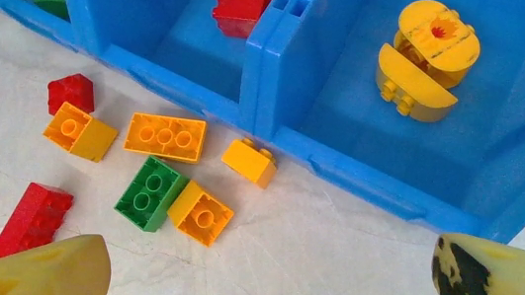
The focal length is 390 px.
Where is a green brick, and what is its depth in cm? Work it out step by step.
Location: (150, 191)
Endpoints: (133, 223), (170, 167)
Size in the image = sqrt((170 - 133)**2 + (223 - 167)**2) = 67 px
Actual size ~ 4.9 cm
Distance from the camera = focal length * actual size / size in the image = 390 * 4.9 / 67 = 28.5 cm
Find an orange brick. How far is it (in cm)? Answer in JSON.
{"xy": [200, 213], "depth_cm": 27.6}
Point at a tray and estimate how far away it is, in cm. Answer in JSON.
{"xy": [279, 48], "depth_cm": 20.6}
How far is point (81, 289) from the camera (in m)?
0.082
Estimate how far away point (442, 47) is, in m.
0.268
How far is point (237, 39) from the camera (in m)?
0.342
